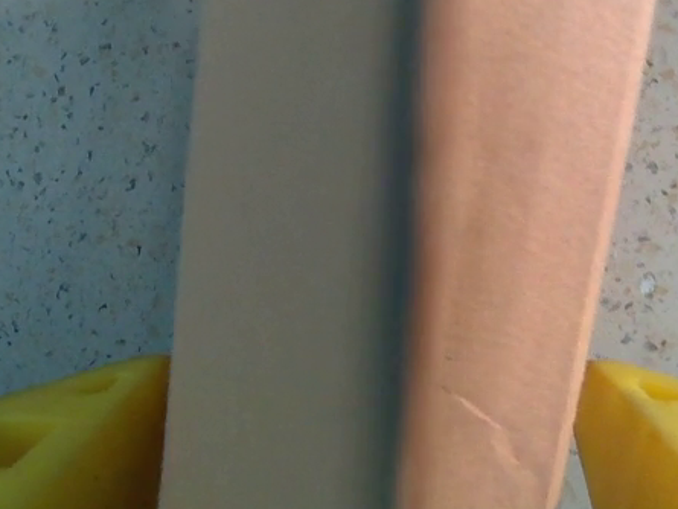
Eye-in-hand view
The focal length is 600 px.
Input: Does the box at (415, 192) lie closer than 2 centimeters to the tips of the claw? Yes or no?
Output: no
